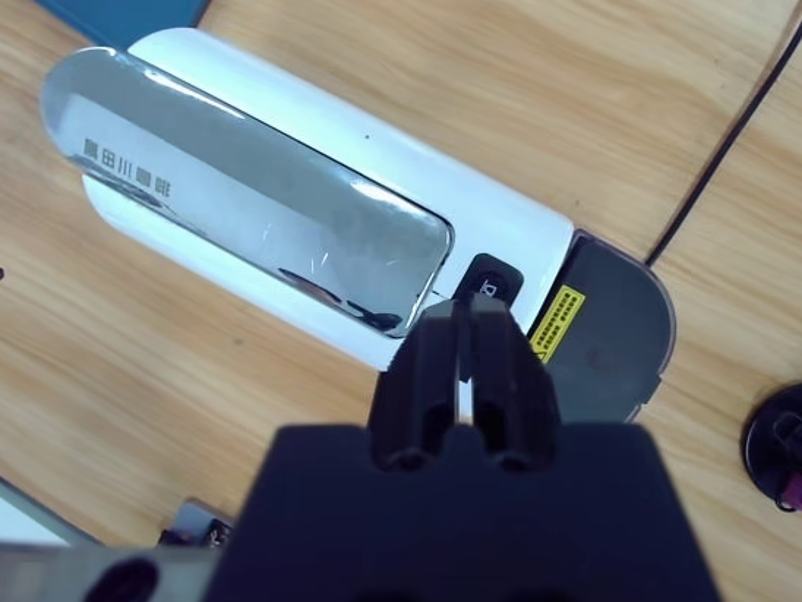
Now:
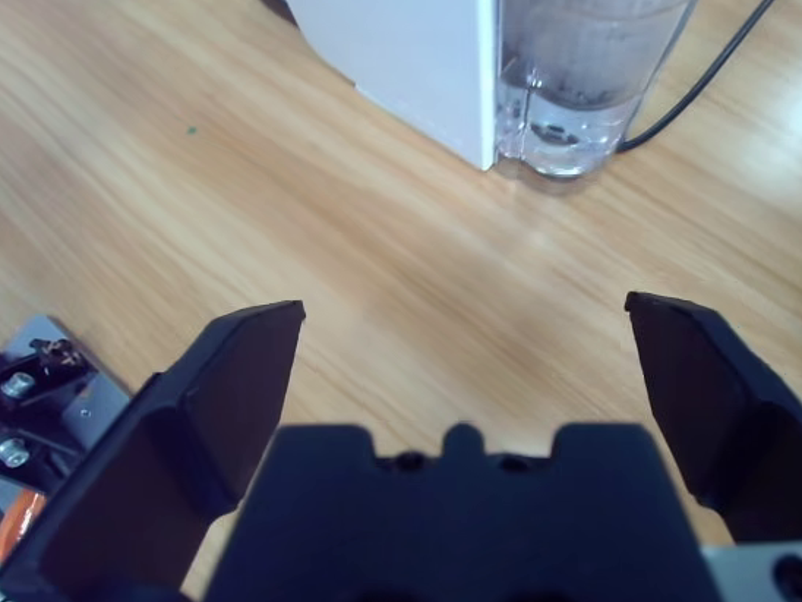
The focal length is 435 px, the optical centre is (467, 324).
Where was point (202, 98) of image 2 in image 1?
[235, 312]
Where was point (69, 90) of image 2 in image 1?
[116, 313]
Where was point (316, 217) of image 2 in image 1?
[358, 403]
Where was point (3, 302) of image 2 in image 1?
[151, 490]
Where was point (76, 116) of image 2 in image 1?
[136, 338]
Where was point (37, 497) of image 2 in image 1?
out of view
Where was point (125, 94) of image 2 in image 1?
[168, 314]
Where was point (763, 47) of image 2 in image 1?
[715, 195]
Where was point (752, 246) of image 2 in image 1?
[697, 388]
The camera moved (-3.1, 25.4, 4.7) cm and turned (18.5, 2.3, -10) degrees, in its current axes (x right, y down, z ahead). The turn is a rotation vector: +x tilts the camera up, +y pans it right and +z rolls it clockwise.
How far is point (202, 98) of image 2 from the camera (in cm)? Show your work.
In image 1: (235, 312)
Lens distortion: small
Corrected for the turn = (235, 312) rotated by (-18.5, -2.3, 10) degrees = (198, 412)
Shift in y = 412 - 98 = 314 px
Pixels from centre = 412 - 324 = 88 px
Depth = (focal length * move down - pixels from centre * move ahead) / shift = (435 * 25.4 - 88 * 4.7) / 314 = (11049 - 413.6) / 314 = 10635.4 / 314 = 33.9 cm
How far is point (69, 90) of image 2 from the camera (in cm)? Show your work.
In image 1: (116, 313)
Lens distortion: too large to triangulate
Estimated depth: about 34.6 cm
